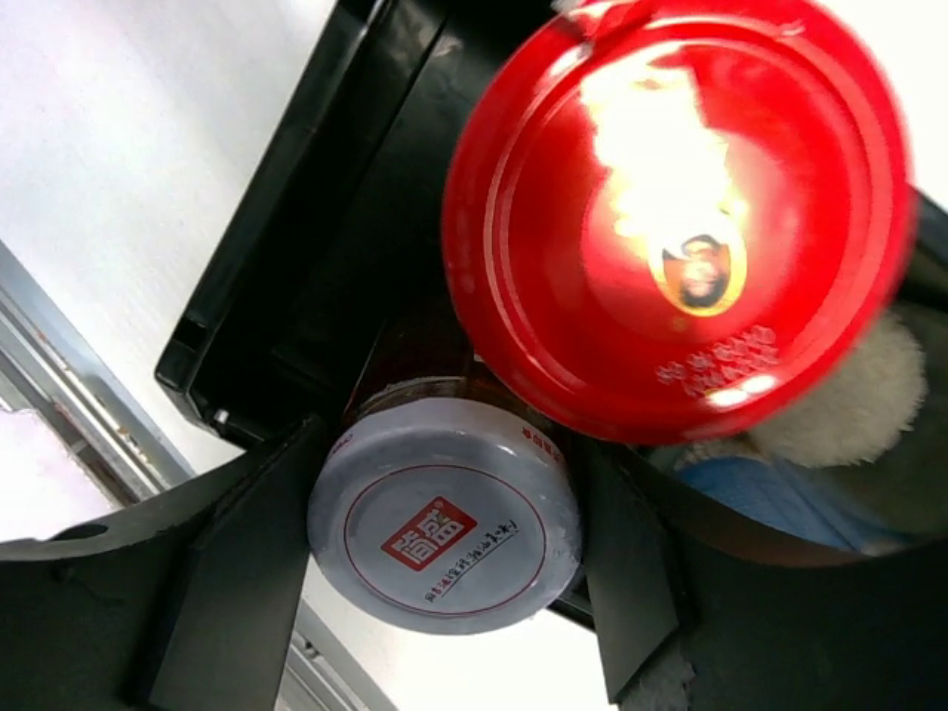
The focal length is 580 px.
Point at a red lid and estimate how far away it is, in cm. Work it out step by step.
Position in the image: (676, 199)
Edges: (443, 222), (908, 222)
Span in the image = 908 − 443 = 465 px
True span ≈ 6.4 cm
Depth = focal length × true span ÷ span in the image = 580 × 6.4 ÷ 465 = 8.0 cm
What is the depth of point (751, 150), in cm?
7.6
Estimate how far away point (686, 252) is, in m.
0.08
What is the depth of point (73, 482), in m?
0.25
